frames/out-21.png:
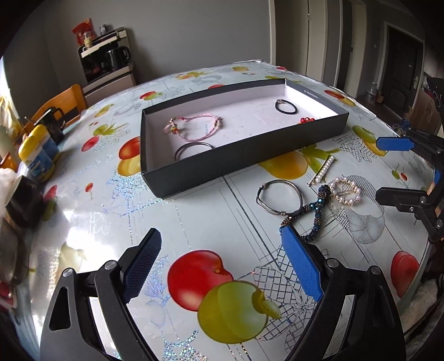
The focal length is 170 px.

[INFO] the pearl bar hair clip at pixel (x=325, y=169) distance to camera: 17.6 cm.
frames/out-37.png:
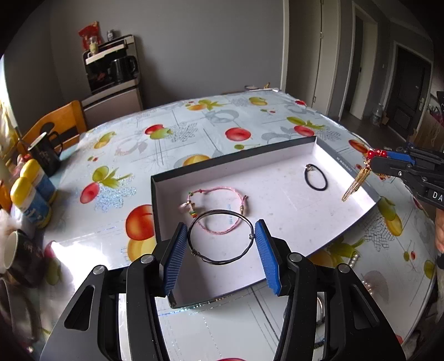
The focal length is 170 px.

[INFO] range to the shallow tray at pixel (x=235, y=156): 24.8 cm.
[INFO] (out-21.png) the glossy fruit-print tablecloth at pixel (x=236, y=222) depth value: 15.2 cm.
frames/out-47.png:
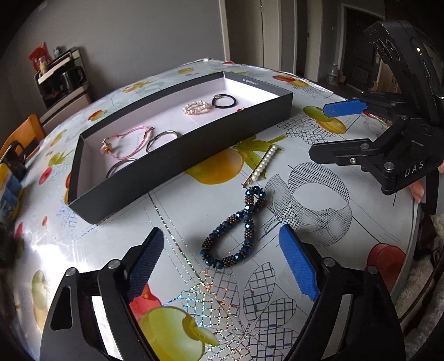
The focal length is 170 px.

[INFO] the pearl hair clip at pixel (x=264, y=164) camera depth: 16.8 cm.
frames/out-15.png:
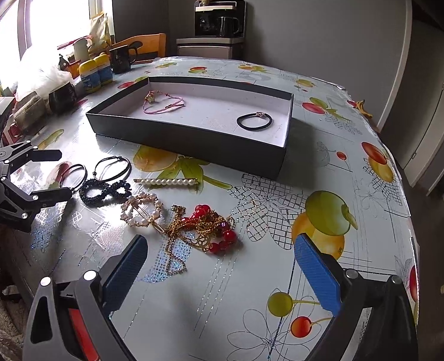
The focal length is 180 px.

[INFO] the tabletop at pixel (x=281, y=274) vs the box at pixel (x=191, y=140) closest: The tabletop.
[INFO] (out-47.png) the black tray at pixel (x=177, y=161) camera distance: 16.3 cm.
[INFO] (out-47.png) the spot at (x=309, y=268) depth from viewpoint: 6.7 cm.
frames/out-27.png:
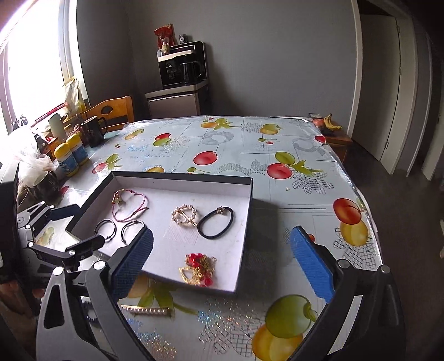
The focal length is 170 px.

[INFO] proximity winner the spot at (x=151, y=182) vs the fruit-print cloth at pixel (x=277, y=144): The spot at (x=151, y=182).
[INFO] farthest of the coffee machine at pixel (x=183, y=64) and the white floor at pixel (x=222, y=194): The coffee machine.
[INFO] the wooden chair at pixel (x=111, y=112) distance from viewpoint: 73.5 cm.
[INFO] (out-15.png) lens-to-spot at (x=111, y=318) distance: 8.7 cm.
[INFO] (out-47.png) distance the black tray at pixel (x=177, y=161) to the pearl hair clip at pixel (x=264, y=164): 8.5 cm.
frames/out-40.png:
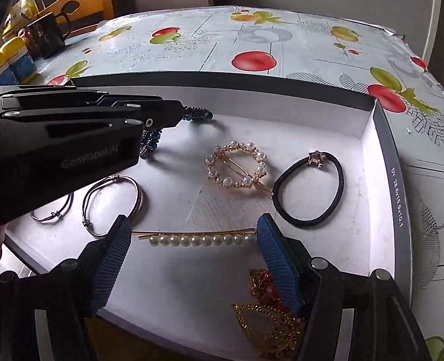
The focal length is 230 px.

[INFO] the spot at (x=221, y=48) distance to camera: 28.4 cm.
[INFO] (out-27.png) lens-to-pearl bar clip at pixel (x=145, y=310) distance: 14.6 cm.
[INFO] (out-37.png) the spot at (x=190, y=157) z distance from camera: 31.0 cm.
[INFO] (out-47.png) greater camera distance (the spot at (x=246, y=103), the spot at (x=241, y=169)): The spot at (x=246, y=103).
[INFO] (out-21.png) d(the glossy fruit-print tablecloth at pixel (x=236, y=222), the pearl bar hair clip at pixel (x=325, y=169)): 12.3 cm.
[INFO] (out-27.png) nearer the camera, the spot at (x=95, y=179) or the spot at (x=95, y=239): The spot at (x=95, y=239).
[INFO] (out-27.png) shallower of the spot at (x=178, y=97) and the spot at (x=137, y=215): The spot at (x=137, y=215).
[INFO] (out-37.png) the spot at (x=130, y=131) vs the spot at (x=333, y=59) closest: The spot at (x=130, y=131).
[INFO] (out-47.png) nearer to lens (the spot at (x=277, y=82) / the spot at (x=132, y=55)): The spot at (x=277, y=82).
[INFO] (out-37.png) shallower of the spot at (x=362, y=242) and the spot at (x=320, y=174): The spot at (x=362, y=242).
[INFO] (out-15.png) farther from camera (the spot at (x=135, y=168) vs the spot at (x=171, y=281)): The spot at (x=135, y=168).
